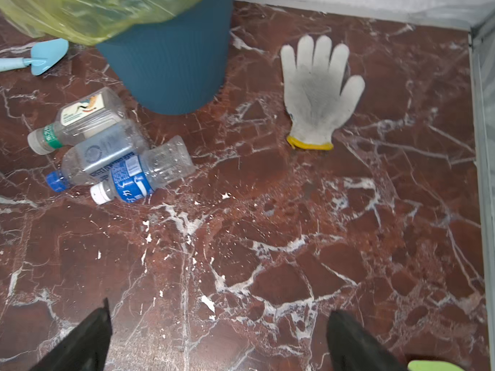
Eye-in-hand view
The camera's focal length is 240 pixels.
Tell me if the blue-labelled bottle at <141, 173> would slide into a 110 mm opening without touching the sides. Yes
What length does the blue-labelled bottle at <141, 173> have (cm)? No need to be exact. close to 16 cm
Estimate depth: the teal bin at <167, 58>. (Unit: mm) Approximately 308 mm.
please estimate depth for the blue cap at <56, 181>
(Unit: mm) 388 mm or so.
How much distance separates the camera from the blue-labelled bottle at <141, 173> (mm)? Approximately 362 mm.
